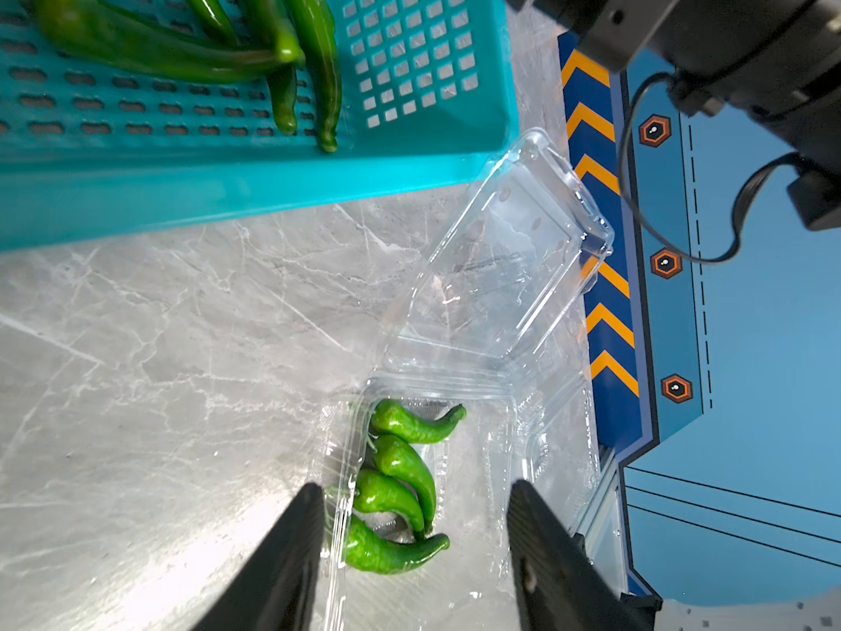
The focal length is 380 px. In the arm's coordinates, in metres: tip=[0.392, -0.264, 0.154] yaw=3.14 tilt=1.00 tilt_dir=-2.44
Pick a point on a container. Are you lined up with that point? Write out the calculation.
Container: at (478, 345)
Spot straight below the gripper: (205, 421)
Error right in the picture ≈ 0.244 m
Error up in the picture ≈ 0.027 m
Picture right, in the arm's axes = (cos(yaw), sin(yaw)) = (cos(3.14), sin(3.14)) = (-1.000, 0.002)
Picture up, in the arm's axes = (-sin(yaw), cos(yaw)) = (-0.002, -1.000)
Move = error right × picture right + error up × picture up = 0.244 × (-1.000, 0.002) + 0.027 × (-0.002, -1.000) = (-0.244, -0.027) m
Goal = tip + move = (0.392, -0.264) + (-0.244, -0.027) = (0.148, -0.291) m
Distance to move = √((-0.244)² + (-0.027)²) = 0.245 m
Lined up (within 0.02 m)? 0.245 ≥ 0.02, so no
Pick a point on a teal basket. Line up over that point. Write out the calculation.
Teal basket: at (35, 136)
Spot straight below the gripper: (205, 421)
Error right in the picture ≈ -0.067 m
Error up in the picture ≈ 0.108 m
Picture right, in the arm's axes = (cos(yaw), sin(yaw)) = (cos(3.14), sin(3.14)) = (-1.000, 0.002)
Picture up, in the arm's axes = (-sin(yaw), cos(yaw)) = (-0.002, -1.000)
Move = error right × picture right + error up × picture up = -0.067 × (-1.000, 0.002) + 0.108 × (-0.002, -1.000) = (0.067, -0.108) m
Goal = tip + move = (0.392, -0.264) + (0.067, -0.108) = (0.459, -0.372) m
Distance to move = √(0.067² + (-0.108)²) = 0.127 m
Already lined up (within 0.02 m)? 0.127 ≥ 0.02, so no
